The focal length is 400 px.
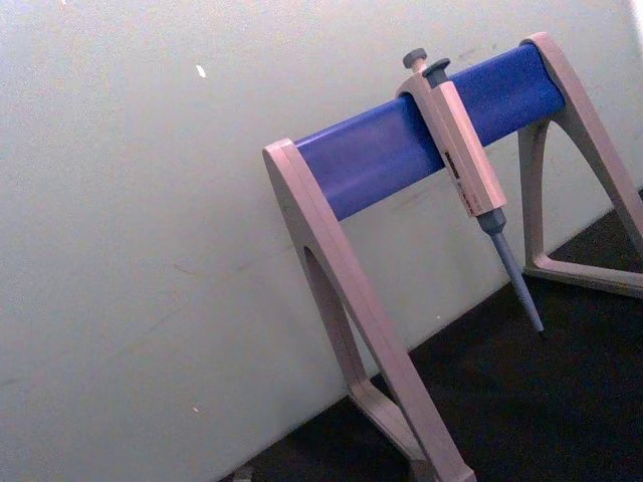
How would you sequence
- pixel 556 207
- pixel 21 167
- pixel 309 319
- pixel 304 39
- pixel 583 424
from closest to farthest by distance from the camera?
pixel 583 424 → pixel 21 167 → pixel 304 39 → pixel 309 319 → pixel 556 207

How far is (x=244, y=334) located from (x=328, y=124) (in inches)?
8.67

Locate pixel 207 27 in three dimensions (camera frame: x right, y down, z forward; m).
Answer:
(-0.098, -0.176, 0.333)

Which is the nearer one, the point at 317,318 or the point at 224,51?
the point at 224,51

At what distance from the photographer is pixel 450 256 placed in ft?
1.451

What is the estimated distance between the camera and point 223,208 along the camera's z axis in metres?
0.362

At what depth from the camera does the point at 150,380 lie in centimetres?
36.5

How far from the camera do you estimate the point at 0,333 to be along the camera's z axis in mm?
320

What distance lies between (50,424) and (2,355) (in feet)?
0.242

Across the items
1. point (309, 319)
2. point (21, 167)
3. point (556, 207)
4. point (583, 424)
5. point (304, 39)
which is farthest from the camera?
point (556, 207)

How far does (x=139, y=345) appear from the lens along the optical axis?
35.7 cm

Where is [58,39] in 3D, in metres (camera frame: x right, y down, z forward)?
(-0.203, -0.150, 0.301)

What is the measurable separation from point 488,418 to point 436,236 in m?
0.207

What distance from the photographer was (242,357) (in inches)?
15.36

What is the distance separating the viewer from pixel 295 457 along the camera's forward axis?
33.6cm

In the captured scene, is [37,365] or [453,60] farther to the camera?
[453,60]

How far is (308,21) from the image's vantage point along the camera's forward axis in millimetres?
359

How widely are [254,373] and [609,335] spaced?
1.010 ft

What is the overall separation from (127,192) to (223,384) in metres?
0.203

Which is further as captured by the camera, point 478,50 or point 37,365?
point 478,50

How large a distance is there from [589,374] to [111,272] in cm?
38.0

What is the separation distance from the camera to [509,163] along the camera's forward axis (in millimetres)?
455

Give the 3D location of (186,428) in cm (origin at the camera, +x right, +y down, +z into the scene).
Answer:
(-13.3, 18.8, 38.2)
